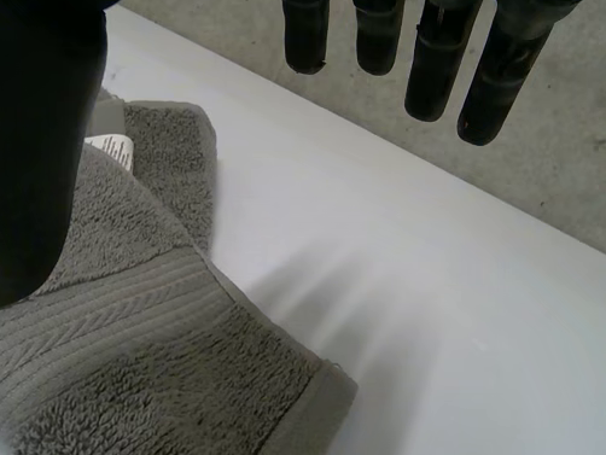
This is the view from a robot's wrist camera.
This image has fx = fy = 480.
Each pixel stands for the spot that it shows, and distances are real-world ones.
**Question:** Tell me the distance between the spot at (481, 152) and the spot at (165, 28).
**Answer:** 51.2 cm

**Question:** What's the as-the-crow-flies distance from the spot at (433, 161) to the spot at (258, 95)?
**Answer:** Roughly 23.9 cm.

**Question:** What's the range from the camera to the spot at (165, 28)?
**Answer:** Depth: 74.7 cm.

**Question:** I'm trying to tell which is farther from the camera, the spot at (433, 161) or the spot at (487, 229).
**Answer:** The spot at (433, 161) is the farther one.

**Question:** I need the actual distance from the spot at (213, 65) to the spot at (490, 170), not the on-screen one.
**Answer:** Roughly 38.8 cm in a straight line.

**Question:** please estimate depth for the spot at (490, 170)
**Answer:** Somewhere near 60.0 cm.

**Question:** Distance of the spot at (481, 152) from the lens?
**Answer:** Estimated at 59.9 cm.

